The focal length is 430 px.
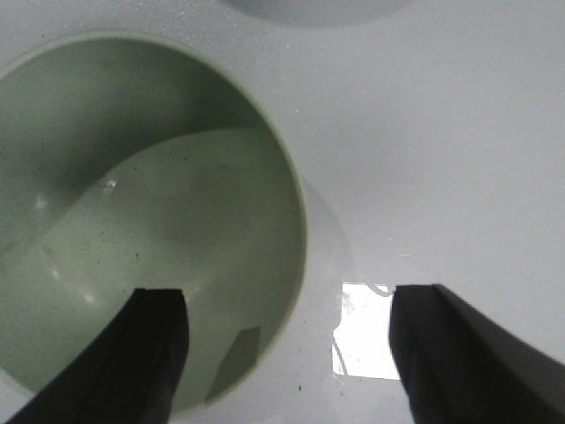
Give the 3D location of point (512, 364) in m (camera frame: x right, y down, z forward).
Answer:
(0.040, 0.028, 0.075)

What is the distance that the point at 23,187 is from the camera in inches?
7.53

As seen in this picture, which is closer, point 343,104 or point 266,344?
point 266,344

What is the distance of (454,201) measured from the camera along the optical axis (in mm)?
208

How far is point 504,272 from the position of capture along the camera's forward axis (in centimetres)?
20.9

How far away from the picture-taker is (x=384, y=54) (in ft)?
0.672

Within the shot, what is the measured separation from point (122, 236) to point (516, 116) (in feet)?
0.647

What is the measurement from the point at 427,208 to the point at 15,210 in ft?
0.610

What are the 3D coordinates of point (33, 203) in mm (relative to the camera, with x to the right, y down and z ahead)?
(-111, 1, 197)

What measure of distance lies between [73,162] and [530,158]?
21.2 cm

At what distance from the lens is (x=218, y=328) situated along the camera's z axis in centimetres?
19.3

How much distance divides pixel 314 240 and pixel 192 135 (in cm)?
7.7

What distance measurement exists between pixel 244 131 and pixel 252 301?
0.074m

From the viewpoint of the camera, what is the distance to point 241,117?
6.99 inches

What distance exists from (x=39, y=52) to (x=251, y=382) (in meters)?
0.172

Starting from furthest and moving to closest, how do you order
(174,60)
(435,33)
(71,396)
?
1. (435,33)
2. (174,60)
3. (71,396)

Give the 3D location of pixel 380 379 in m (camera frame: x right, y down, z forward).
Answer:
(0.049, 0.087, 0.215)

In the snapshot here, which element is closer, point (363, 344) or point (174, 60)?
point (174, 60)

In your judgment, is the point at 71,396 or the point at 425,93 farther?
the point at 425,93

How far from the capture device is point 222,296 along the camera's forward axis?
0.203 meters

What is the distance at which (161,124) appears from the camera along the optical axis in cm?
20.1

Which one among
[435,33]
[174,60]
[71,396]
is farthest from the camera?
[435,33]

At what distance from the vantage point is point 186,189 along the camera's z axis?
0.211m
